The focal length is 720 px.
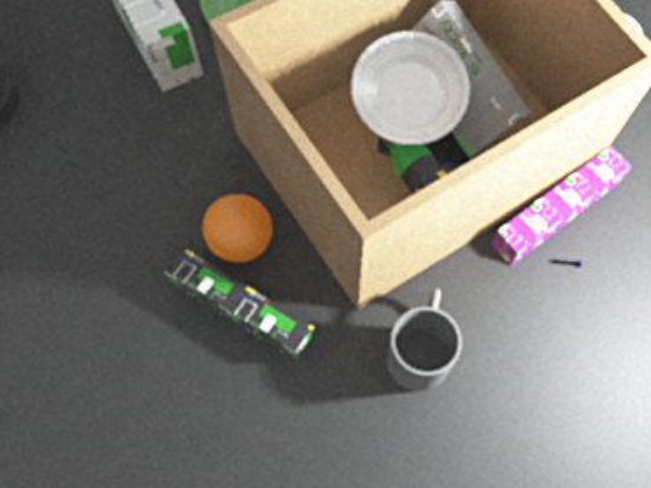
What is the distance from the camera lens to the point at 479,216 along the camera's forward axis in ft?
2.820

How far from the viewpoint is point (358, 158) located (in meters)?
0.973

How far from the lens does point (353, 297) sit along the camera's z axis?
0.879 m

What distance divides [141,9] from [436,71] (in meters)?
0.383

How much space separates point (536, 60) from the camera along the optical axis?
965mm

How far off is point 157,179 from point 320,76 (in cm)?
25.4

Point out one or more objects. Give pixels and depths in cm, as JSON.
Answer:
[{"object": "box", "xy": [241, 304], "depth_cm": 85.1}, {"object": "plate", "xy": [409, 88], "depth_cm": 92.0}]

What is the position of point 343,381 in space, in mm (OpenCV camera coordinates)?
(21, 166, 857)

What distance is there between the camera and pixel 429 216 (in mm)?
747

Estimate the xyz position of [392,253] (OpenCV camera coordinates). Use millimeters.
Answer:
(73, 11, 779)

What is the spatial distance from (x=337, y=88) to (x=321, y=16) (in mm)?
160

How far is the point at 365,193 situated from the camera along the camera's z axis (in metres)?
0.952

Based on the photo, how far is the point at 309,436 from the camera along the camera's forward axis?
0.832 metres

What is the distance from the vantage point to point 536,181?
0.874m

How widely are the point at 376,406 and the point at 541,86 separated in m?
0.497
